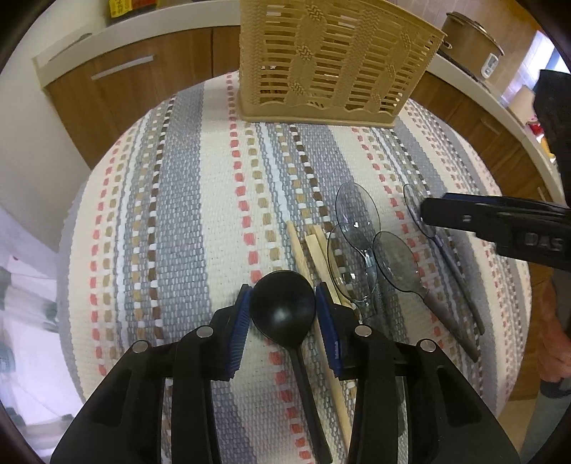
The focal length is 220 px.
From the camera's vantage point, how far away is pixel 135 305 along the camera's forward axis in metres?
0.113

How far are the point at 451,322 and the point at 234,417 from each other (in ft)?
0.584

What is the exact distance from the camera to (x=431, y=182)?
193 mm

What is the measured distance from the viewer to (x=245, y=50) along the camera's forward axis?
122mm

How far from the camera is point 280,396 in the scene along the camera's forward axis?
105 mm

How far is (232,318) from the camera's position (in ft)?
0.290

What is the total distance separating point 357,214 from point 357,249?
2.9 cm

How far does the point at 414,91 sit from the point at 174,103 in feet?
1.576

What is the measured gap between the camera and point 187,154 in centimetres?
16.4

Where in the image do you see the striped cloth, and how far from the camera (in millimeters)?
(185, 228), 139 millimeters

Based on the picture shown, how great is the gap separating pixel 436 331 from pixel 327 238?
11.8cm

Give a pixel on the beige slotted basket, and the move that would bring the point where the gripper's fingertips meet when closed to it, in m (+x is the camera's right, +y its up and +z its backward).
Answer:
(332, 61), offset (0.039, 0.178, -0.004)

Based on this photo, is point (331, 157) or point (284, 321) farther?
point (331, 157)

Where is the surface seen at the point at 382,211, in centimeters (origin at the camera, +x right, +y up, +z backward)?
(8.0, 2.0, -16.6)

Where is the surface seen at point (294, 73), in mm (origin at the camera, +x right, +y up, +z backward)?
(8, 135, -145)

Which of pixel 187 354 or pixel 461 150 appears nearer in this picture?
pixel 187 354

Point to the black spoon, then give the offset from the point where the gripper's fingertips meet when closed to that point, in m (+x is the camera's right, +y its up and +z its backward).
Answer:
(282, 308), offset (-0.001, -0.001, 0.024)

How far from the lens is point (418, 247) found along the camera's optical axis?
15.8 centimetres

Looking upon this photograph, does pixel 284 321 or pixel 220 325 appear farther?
pixel 284 321

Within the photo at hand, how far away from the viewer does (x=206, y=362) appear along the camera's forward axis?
2.58 inches
